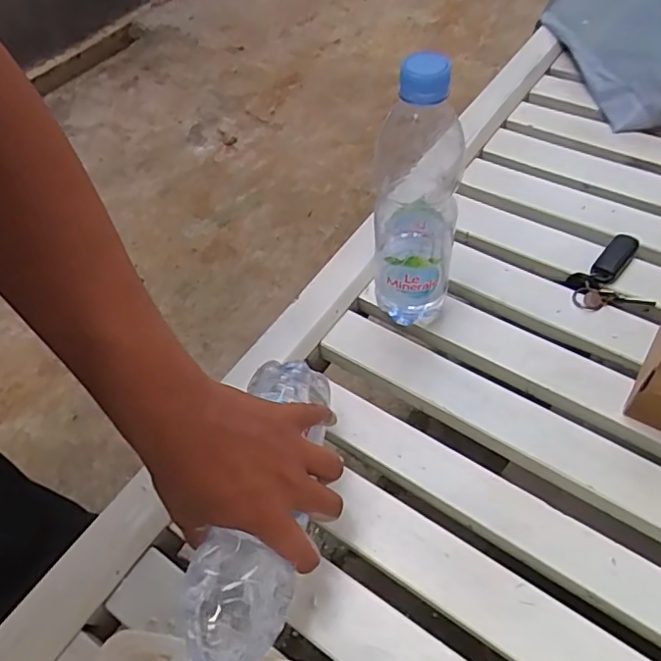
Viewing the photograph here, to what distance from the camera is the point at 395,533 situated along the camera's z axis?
0.425 metres

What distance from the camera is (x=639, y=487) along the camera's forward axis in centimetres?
42.9

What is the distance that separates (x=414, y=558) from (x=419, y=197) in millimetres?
286

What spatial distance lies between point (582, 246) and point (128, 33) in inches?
70.72

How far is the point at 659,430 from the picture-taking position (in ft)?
1.481

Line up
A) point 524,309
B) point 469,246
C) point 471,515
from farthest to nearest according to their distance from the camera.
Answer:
point 469,246
point 524,309
point 471,515

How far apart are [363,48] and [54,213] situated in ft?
5.428

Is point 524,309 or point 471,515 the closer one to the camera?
point 471,515

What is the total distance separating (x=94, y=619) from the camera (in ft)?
1.348

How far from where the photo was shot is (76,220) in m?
0.287

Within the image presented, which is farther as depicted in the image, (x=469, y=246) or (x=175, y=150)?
(x=175, y=150)

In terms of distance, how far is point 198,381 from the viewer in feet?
1.060

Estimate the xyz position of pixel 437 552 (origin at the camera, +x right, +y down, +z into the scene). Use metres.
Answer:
(0.079, 0.164, 0.416)

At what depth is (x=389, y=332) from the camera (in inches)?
21.25

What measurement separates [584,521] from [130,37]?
77.75 inches

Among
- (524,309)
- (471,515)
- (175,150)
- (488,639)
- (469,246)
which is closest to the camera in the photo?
(488,639)

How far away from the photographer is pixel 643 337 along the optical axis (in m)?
0.501

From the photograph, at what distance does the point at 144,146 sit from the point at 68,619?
127.5 centimetres

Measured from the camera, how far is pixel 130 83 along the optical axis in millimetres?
1631

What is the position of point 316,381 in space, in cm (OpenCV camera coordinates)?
(-1.1, 4.0, 44.3)

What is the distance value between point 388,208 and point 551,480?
25.8 cm

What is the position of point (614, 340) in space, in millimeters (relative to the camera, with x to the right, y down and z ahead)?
(255, 9, 506)

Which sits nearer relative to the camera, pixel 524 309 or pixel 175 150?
pixel 524 309
